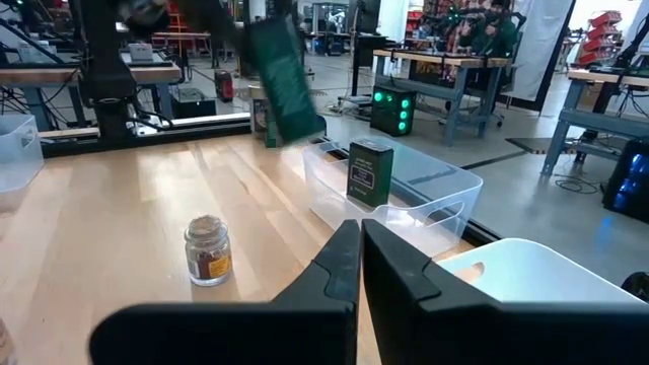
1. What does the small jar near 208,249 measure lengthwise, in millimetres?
Maybe 67 millimetres.
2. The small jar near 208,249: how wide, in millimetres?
38 millimetres or so.
